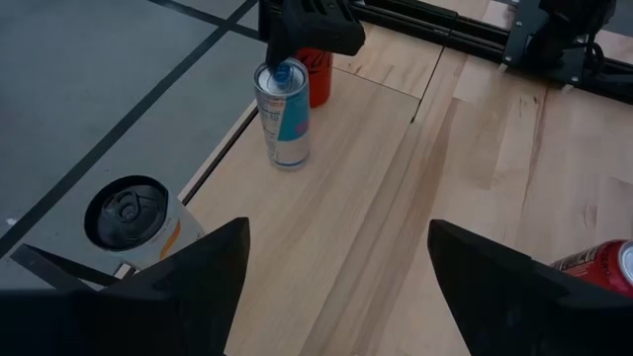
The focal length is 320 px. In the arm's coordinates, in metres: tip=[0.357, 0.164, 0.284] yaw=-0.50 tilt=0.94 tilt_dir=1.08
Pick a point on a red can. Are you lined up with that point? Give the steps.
Red can: pixel (600, 265)
Spot straight below the gripper: (330, 344)
Error right in the picture ≈ 0.244 m
Error up in the picture ≈ 0.052 m
Picture right, in the arm's axes = (cos(yaw), sin(yaw)) = (cos(-0.50), sin(-0.50)) = (0.878, -0.479)
Picture up, in the arm's axes = (-sin(yaw), cos(yaw)) = (0.479, 0.878)
Move = error right * picture right + error up * picture up = 0.244 * (0.878, -0.479) + 0.052 * (0.479, 0.878) = (0.239, -0.071) m
Goal = tip + move = (0.357, 0.164) + (0.239, -0.071) = (0.596, 0.093) m
Length of the move = sqrt(0.239^2 + (-0.071)^2) = 0.249 m
Lined up (within 0.02 m)? 0.249 >= 0.02, so no
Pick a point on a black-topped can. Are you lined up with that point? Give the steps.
Black-topped can: pixel (139, 223)
Spot straight below the gripper: (330, 344)
Error right in the picture ≈ -0.127 m
Error up in the picture ≈ 0.045 m
Picture right, in the arm's axes = (cos(yaw), sin(yaw)) = (cos(-0.50), sin(-0.50)) = (0.878, -0.479)
Picture up, in the arm's axes = (-sin(yaw), cos(yaw)) = (0.479, 0.878)
Move = error right * picture right + error up * picture up = -0.127 * (0.878, -0.479) + 0.045 * (0.479, 0.878) = (-0.090, 0.100) m
Goal = tip + move = (0.357, 0.164) + (-0.090, 0.100) = (0.267, 0.264) m
Length of the move = sqrt((-0.090)^2 + 0.100^2) = 0.135 m
Lined up (within 0.02 m)? 0.135 >= 0.02, so no
